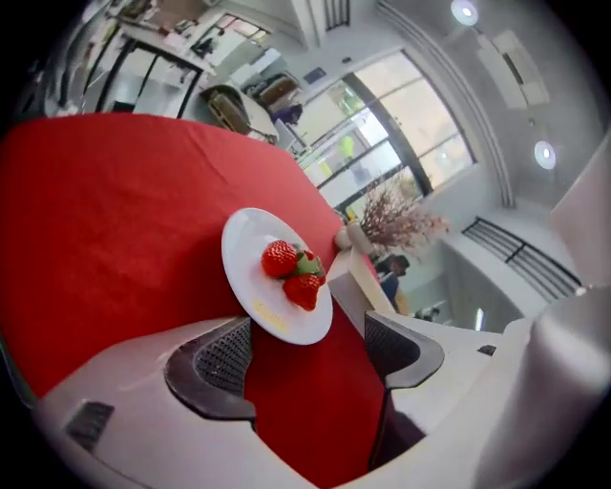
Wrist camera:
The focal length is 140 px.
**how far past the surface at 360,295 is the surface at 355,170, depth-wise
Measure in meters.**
2.90 m

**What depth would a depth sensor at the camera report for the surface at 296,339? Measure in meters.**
0.10 m

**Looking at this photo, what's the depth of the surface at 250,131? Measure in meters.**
1.74 m

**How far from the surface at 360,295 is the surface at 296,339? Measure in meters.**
0.14 m

